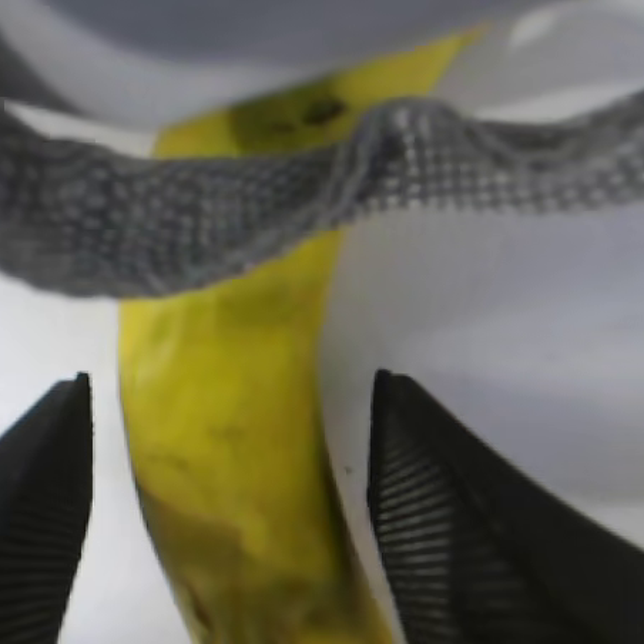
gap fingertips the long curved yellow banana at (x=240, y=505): 1.4 cm
